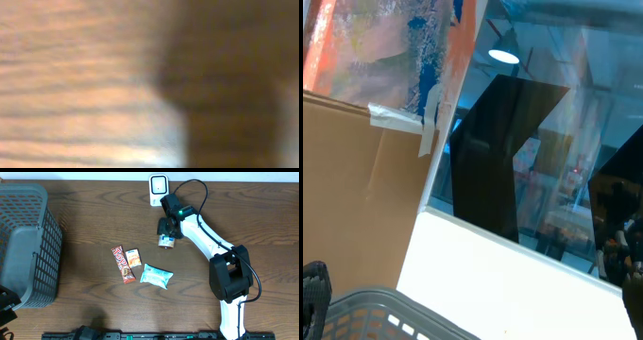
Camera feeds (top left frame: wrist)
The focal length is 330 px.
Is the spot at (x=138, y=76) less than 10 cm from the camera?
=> no
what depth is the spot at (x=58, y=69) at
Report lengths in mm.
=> 163 mm
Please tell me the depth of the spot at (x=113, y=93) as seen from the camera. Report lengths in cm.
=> 16 cm
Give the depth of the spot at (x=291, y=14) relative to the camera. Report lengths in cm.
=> 13 cm
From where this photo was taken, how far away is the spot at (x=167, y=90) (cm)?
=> 15 cm
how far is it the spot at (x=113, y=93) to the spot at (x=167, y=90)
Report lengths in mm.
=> 27 mm
